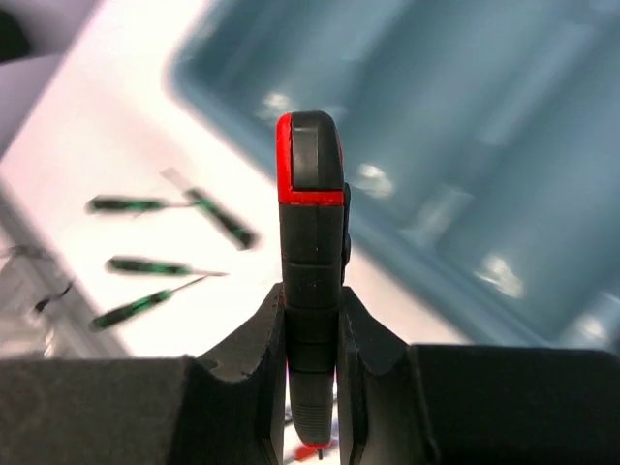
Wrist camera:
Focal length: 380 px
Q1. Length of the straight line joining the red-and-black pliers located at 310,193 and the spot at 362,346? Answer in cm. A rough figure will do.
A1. 4 cm.

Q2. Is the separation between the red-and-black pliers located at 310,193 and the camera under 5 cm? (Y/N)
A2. N.

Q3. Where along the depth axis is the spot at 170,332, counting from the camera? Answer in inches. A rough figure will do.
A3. 16 in.

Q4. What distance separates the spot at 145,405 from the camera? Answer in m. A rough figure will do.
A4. 0.03 m.

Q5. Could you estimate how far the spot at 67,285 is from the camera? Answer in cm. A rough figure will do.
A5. 47 cm.

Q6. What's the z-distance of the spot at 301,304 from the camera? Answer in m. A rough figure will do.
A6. 0.11 m.

